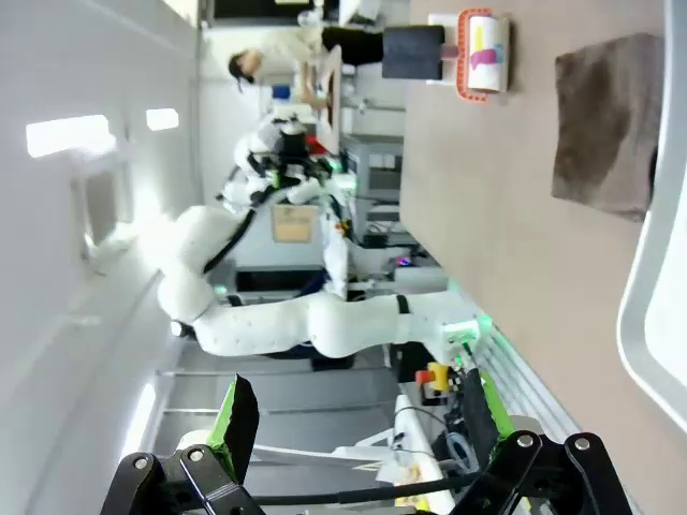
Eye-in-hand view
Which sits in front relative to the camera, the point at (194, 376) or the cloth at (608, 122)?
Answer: The cloth at (608, 122), it seems.
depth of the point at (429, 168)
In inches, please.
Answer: The camera is 30.9in from the point at (429, 168).
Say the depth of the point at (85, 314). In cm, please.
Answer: 222.8cm, roughly.
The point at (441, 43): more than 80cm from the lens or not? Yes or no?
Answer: No
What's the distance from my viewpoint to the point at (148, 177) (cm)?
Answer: Around 342.8cm.
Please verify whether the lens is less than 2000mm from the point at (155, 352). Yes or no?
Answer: No
